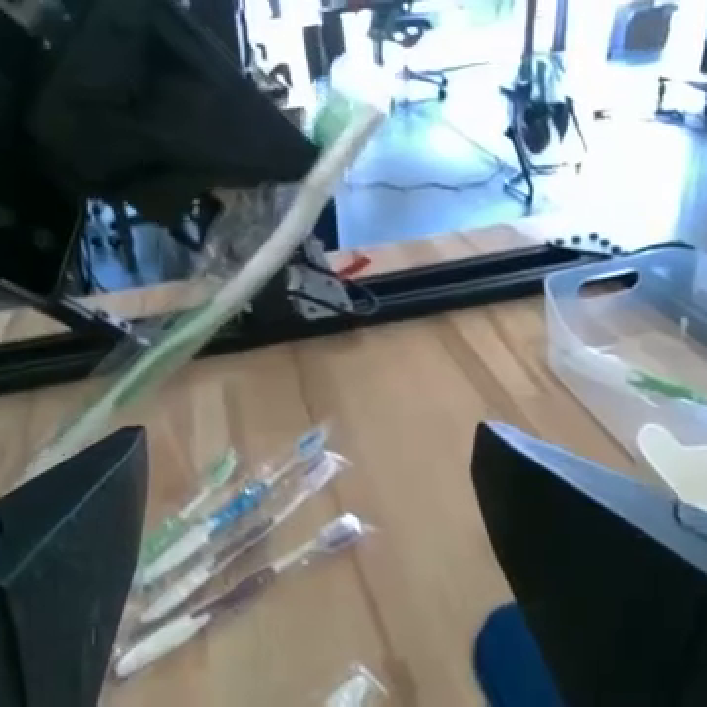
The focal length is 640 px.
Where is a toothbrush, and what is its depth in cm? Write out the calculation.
Location: (344, 531)
Endpoints: (114, 672), (360, 521)
Size in the image = sqrt((360 - 114)^2 + (672 - 521)^2) = 289 px
True size: about 17.8 cm
Depth = focal length * true size / size in the image = 640 * 17.8 / 289 = 39.4 cm
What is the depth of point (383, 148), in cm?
389.9
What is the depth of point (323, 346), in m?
0.634
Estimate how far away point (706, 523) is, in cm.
7.0
